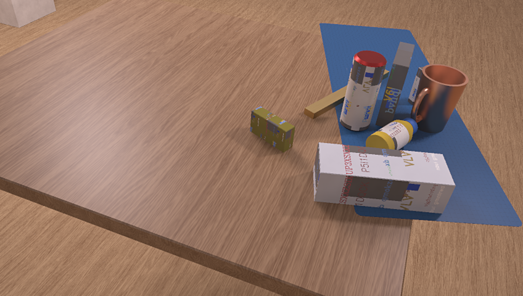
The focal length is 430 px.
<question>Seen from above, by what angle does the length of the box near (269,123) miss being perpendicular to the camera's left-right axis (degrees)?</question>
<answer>49</answer>
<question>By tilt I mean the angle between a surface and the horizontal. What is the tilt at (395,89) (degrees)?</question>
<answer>90</answer>
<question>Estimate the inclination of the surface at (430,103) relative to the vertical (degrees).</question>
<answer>4</answer>
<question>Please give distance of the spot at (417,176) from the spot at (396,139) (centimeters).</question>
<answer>10.9</answer>
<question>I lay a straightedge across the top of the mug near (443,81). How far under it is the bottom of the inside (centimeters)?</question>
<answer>9.7</answer>
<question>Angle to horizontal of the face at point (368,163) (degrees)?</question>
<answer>0</answer>
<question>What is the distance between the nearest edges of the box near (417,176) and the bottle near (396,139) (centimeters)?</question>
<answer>3.0</answer>
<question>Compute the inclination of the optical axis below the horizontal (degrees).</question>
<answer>39</answer>
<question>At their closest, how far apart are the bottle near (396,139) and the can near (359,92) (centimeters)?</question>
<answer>3.1</answer>
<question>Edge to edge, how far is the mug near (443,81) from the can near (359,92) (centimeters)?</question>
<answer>6.1</answer>
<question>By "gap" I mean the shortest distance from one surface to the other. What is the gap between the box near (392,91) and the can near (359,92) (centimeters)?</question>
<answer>1.2</answer>
